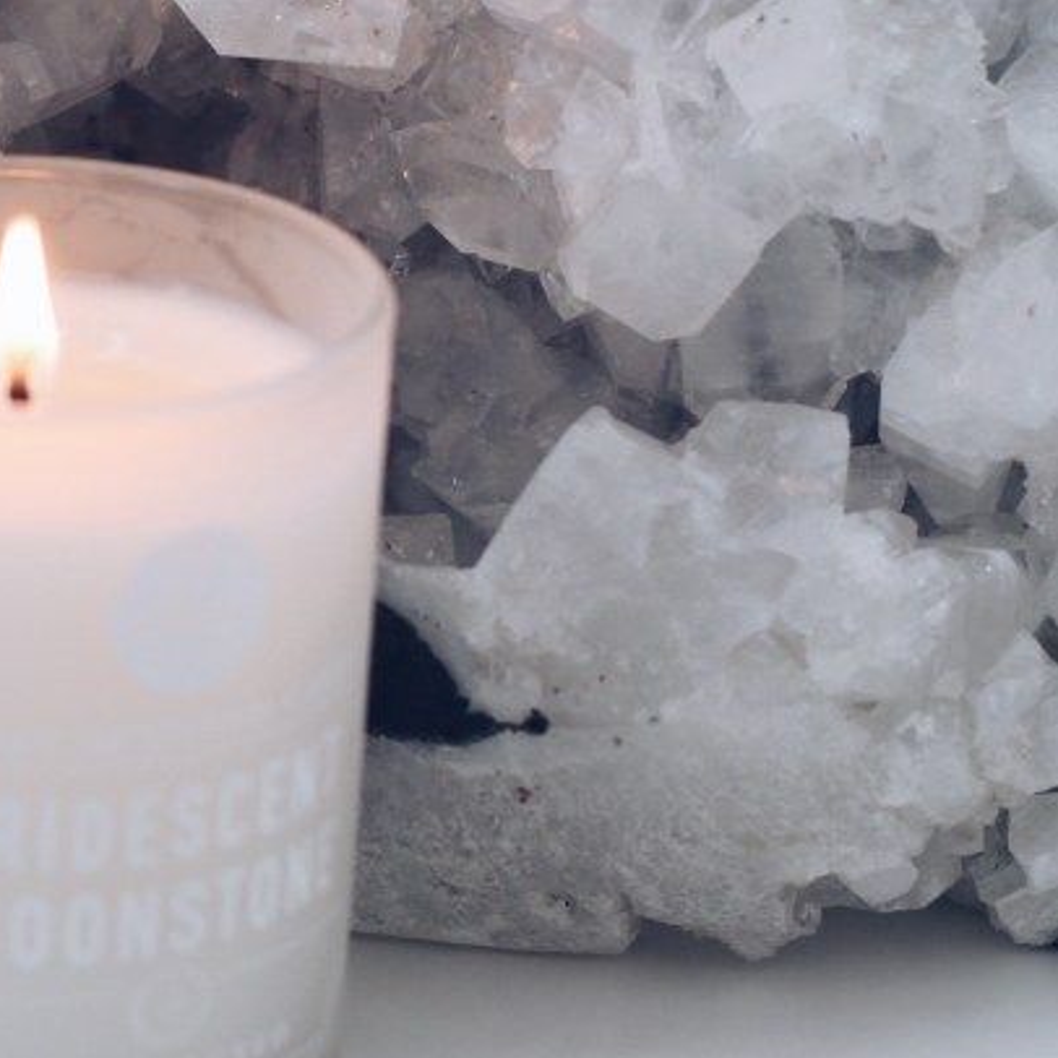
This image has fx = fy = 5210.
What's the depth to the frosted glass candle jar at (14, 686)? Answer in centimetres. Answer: 53.2 cm.
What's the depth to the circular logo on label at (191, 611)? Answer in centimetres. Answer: 53.5 cm.
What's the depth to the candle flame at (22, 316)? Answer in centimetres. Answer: 55.5 cm.
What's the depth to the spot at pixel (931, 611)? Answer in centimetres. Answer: 58.9 cm.
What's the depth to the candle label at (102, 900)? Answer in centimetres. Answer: 53.9 cm.
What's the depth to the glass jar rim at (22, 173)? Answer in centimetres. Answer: 57.9 cm.
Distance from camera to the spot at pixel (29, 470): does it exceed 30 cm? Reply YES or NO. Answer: YES.
